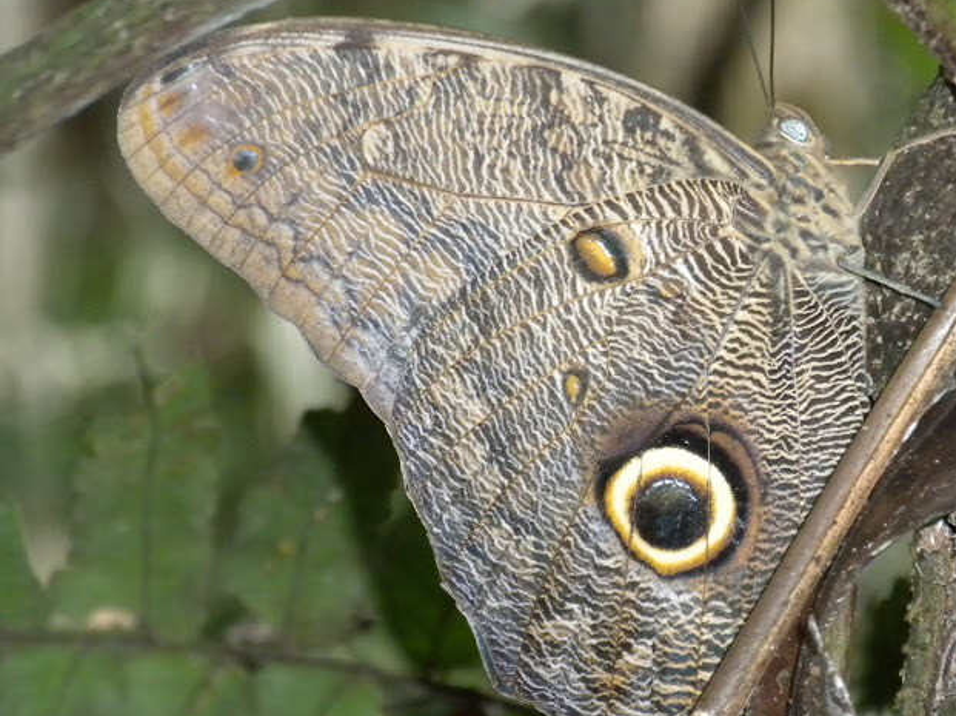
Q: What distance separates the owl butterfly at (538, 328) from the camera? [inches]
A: The depth is 7.5 inches.
